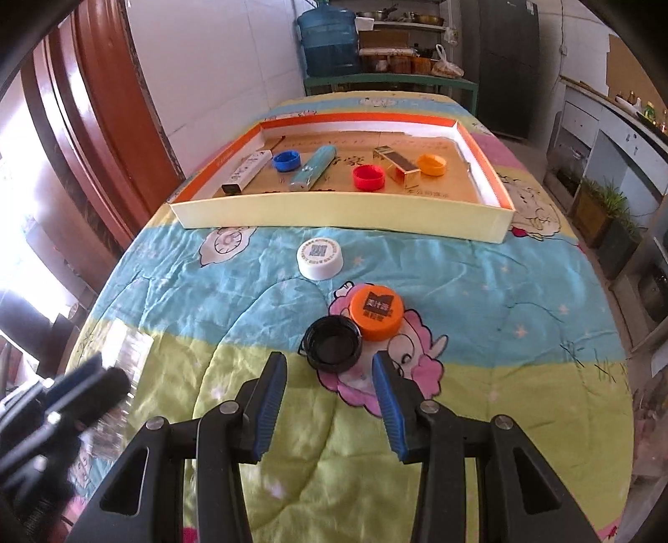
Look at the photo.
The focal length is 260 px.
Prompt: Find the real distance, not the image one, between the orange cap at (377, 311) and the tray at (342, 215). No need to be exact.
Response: around 9 cm

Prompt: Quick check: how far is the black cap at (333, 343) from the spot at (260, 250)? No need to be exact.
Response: around 10 cm

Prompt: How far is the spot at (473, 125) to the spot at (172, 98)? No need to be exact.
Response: around 52 cm

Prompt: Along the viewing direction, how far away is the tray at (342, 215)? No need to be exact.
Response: around 19 cm

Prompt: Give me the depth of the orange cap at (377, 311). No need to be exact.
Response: around 13 cm

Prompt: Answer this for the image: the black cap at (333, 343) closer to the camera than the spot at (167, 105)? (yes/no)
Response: yes

